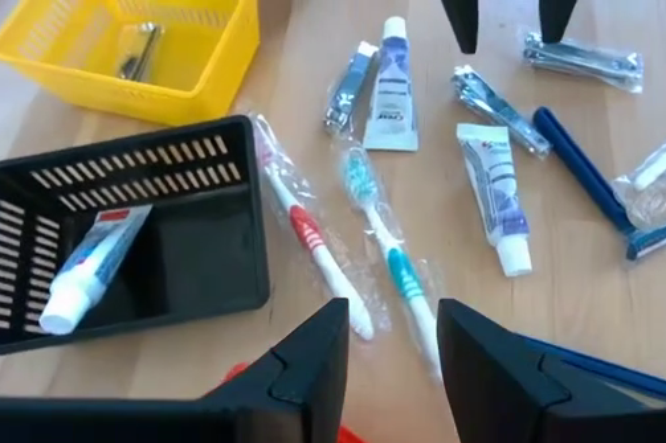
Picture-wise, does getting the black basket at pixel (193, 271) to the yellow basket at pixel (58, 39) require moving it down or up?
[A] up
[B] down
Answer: A
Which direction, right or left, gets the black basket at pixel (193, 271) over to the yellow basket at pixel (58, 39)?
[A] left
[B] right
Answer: A
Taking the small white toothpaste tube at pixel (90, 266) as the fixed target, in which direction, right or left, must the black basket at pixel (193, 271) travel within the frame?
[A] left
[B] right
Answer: A
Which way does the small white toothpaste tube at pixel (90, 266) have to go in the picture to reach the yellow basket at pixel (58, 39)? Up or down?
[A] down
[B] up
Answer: B
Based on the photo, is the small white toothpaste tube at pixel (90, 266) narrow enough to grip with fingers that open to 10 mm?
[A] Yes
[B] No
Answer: B
